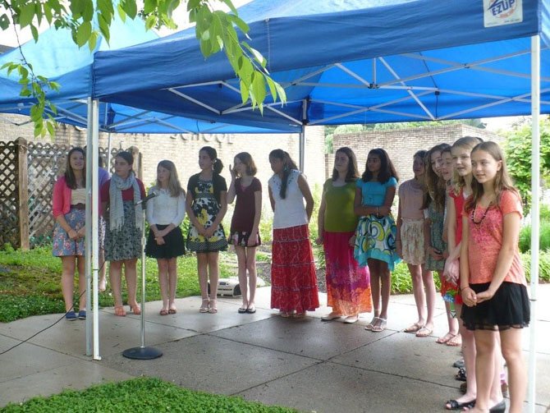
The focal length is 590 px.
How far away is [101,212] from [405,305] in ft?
12.1

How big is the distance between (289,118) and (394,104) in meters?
1.29

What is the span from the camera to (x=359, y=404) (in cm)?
379

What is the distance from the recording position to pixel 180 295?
7.62 metres

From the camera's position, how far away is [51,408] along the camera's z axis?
142 inches

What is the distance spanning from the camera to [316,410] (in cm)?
369

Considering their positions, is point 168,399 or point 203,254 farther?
point 203,254

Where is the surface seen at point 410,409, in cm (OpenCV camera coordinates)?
(85, 127, 369)

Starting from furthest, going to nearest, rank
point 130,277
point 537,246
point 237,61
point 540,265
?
point 540,265
point 130,277
point 537,246
point 237,61

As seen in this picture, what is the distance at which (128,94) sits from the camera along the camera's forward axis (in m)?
4.92

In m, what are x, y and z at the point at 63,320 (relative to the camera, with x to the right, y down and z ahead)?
(-2.19, 1.18, 6.11)

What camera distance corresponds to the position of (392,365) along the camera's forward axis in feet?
15.1

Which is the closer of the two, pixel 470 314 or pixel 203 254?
pixel 470 314

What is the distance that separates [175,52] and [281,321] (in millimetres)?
3097

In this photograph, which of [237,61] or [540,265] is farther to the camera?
[540,265]

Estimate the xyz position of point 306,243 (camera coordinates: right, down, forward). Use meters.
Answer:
(0.33, 0.39, 6.15)

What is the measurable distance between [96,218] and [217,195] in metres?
1.74

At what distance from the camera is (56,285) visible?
8070 millimetres

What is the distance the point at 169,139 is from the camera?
14281mm

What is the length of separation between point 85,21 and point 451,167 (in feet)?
9.24

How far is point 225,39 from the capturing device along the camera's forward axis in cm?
232

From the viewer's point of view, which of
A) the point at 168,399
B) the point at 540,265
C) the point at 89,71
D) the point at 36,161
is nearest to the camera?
the point at 168,399

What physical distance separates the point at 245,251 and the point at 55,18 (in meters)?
3.12
